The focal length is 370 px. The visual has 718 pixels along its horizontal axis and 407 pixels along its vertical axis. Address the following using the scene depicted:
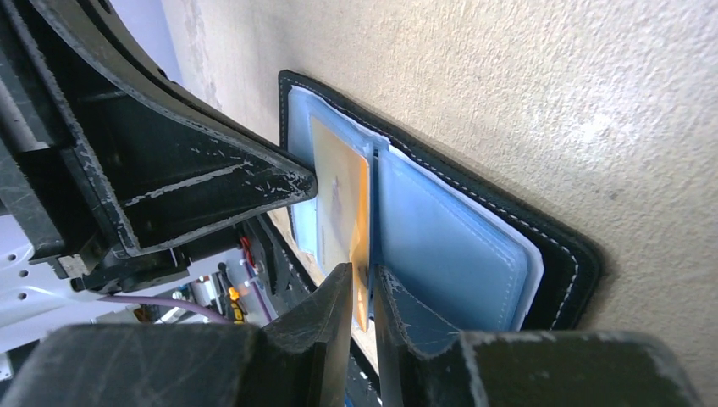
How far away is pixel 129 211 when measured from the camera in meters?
0.142

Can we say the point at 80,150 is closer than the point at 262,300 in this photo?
Yes

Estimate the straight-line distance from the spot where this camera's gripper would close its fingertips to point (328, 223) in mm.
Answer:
39

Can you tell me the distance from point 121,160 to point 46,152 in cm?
2.3

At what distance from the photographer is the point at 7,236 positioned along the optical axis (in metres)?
0.301

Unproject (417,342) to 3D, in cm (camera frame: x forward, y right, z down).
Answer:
(3.8, 0.5, 1.4)

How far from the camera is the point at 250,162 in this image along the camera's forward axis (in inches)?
6.29

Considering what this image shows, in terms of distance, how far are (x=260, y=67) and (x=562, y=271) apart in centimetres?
20.4

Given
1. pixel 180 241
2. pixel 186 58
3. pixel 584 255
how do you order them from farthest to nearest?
pixel 186 58 → pixel 180 241 → pixel 584 255

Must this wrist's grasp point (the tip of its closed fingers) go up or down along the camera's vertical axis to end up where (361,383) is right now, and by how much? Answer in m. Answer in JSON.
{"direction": "down", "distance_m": 0.088}

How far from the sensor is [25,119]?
11.2 centimetres

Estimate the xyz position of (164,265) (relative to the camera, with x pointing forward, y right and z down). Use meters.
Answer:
(0.344, -0.189, 0.054)

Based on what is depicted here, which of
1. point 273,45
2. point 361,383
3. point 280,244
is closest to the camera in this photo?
point 273,45

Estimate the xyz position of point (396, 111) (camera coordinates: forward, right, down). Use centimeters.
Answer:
(11.8, 1.0, -3.1)

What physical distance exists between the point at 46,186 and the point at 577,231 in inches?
6.34

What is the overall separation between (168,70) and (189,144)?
1.637 feet

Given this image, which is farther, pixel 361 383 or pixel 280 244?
pixel 280 244

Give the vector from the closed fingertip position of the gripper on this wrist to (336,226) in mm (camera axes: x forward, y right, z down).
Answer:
(21, -12, -18)

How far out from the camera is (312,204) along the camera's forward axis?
18.8cm

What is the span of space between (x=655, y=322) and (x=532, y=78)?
53mm

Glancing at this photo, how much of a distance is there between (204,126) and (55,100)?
4.6 cm

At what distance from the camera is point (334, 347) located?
7.5 cm

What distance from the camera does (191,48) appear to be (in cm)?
40.3

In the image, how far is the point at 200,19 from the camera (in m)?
0.320

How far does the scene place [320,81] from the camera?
15.7cm

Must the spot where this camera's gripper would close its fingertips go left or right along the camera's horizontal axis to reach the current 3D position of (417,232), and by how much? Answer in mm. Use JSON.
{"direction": "right", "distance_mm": 18}

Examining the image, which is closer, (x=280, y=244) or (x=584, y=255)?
(x=584, y=255)
